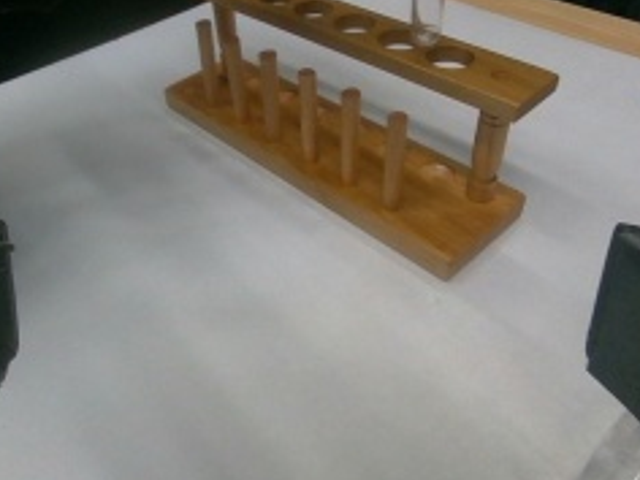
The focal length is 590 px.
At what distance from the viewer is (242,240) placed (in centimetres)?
32.1

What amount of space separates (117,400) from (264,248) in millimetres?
109

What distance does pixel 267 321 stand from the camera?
28.3 cm

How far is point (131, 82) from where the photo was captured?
0.446 metres

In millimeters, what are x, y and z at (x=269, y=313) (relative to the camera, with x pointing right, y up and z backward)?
(-25, -35, -287)

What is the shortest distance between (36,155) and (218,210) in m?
0.145

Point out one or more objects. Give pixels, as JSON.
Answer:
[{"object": "wooden rack", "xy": [359, 107]}]

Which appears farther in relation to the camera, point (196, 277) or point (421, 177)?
point (421, 177)

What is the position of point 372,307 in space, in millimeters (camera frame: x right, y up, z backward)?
(24, -32, -289)

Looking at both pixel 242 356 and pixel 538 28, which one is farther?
pixel 538 28

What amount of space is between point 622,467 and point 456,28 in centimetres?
36.2

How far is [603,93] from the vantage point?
42.0 cm

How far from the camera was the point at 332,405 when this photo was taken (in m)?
0.253

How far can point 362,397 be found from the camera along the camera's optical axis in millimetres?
256

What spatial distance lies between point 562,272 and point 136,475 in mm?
218

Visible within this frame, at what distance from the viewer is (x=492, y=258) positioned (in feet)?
1.024

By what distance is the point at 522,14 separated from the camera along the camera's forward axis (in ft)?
1.798

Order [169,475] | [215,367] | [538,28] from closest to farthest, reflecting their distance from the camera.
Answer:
1. [169,475]
2. [215,367]
3. [538,28]
